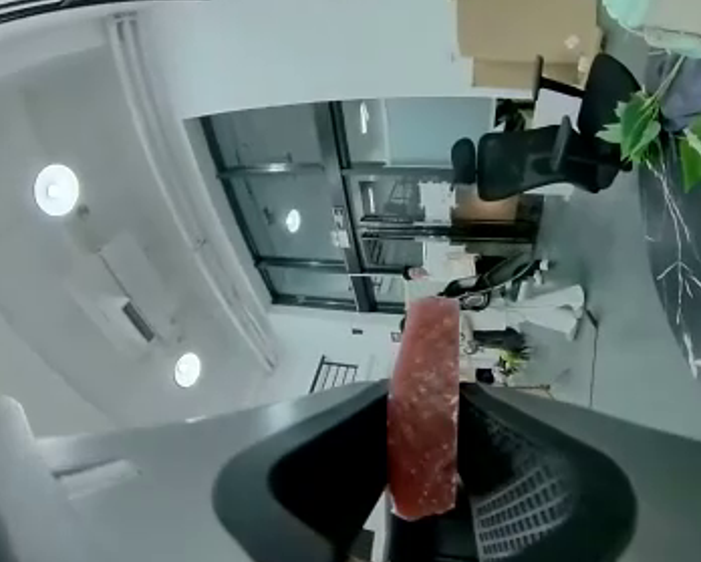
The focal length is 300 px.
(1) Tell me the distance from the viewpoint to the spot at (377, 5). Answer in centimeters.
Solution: 206.0 cm
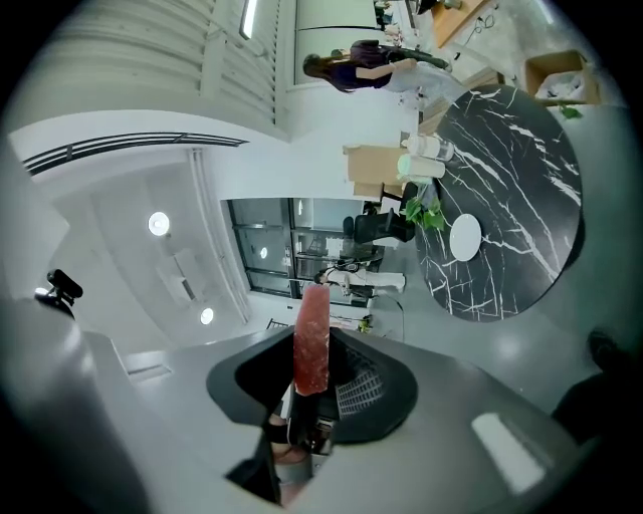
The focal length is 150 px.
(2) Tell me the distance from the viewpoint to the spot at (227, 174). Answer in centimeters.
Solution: 318.8 cm
